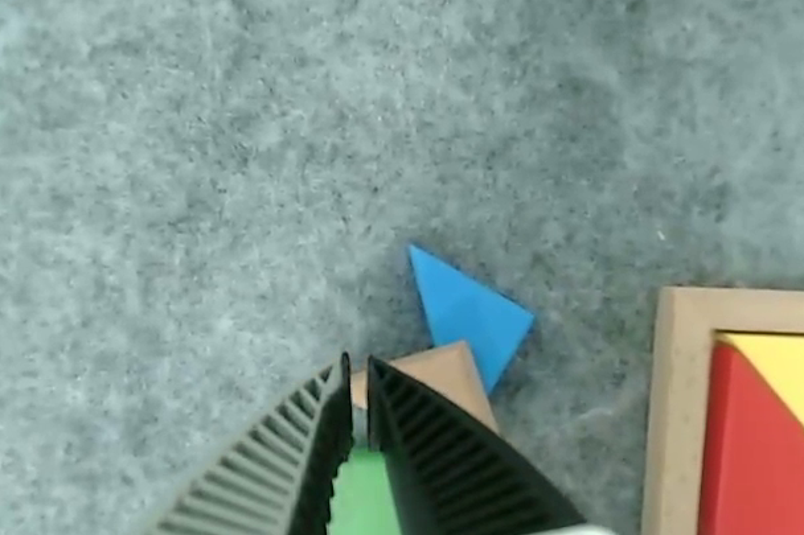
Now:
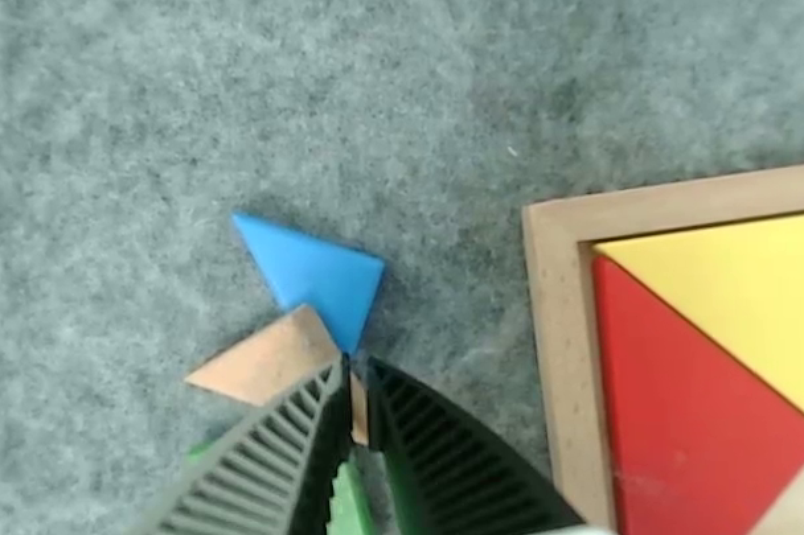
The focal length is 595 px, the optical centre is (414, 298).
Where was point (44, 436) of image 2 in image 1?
[179, 417]
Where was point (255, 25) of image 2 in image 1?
[455, 79]
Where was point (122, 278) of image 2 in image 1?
[290, 282]
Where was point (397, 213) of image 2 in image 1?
[547, 271]
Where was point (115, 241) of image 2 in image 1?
[292, 248]
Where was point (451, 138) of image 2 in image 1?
[608, 212]
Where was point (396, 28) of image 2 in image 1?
[579, 107]
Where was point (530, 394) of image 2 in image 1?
[634, 458]
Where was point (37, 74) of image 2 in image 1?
[253, 84]
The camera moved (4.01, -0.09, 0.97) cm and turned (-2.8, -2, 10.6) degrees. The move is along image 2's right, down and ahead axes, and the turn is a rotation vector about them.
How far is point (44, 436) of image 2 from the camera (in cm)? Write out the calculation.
Match in image 1: (179, 417)
Lens distortion: small
Corrected for the turn = (179, 417) rotated by (2.8, 2, -10.6) degrees = (227, 424)
Parallax in x = 227 - 44 = 183 px
Pixels from centre = 227 - 414 = -187 px
Depth = (focal length * move right - pixels from centre * move ahead) / parallax = (595 * 4.01 - (-187) * 0.97) / 183 = (2385.95 - (-181.39)) / 183 = 2567.34 / 183 = 14.0 cm
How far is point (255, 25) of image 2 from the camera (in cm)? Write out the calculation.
Match in image 1: (455, 79)
Lens distortion: small
Corrected for the turn = (455, 79) rotated by (2.8, 2, -10.6) degrees = (432, 39)
Parallax in x = 432 - 255 = 177 px
Pixels from centre = 432 - 414 = 18 px
Depth = (focal length * move right - pixels from centre * move ahead) / parallax = (595 * 4.01 - 18 * 0.97) / 177 = (2385.95 - 17.46) / 177 = 2368.49 / 177 = 13.4 cm
